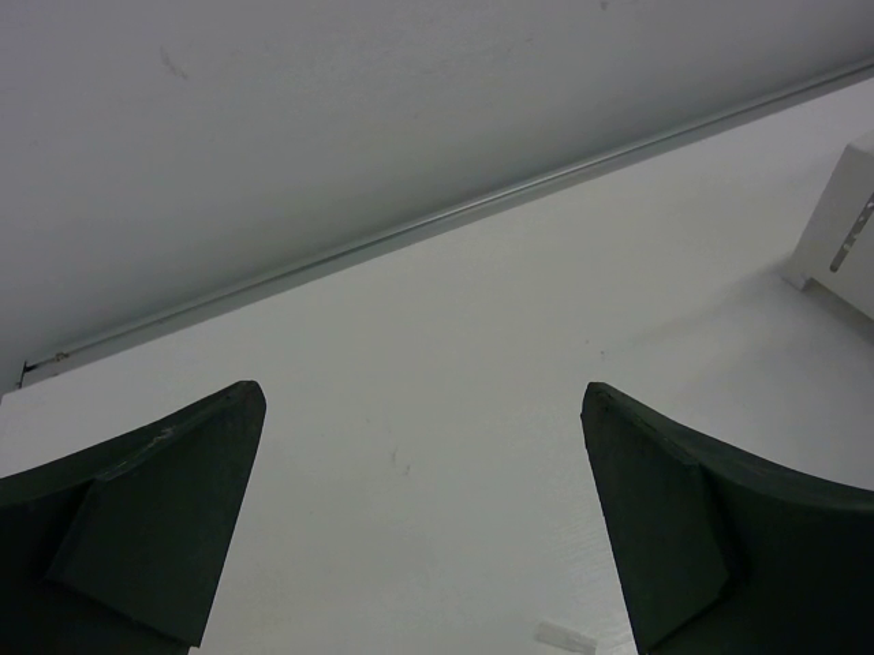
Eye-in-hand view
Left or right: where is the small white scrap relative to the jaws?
right
